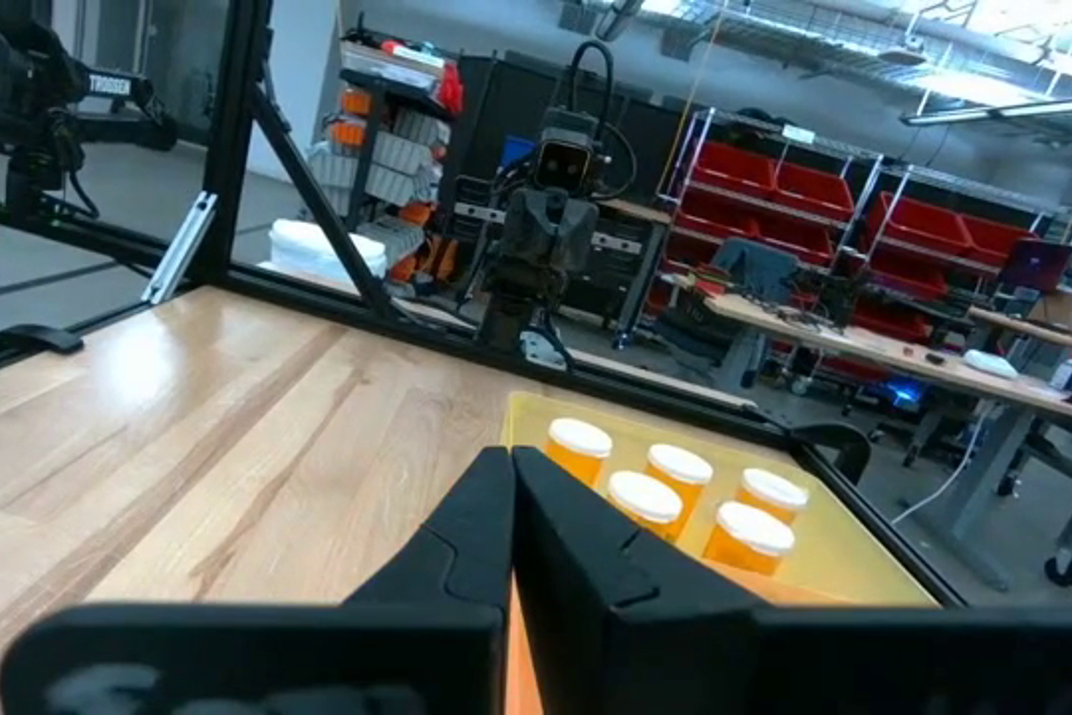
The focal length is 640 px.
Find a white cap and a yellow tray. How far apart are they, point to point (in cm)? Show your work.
White cap: pixel (646, 497), depth ≈ 39.3 cm
Yellow tray: pixel (840, 565), depth ≈ 43.9 cm
Offset across the image ≈ 16.0 cm
Depth offset = 43.9 − 39.3 = 4.6 cm
Total distance = √(offset across the image² + depth offset²) = √(16.0² + 4.6²) = 16.6 cm
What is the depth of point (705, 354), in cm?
312.1
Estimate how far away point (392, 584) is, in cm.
6.2
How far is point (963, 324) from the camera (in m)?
3.458
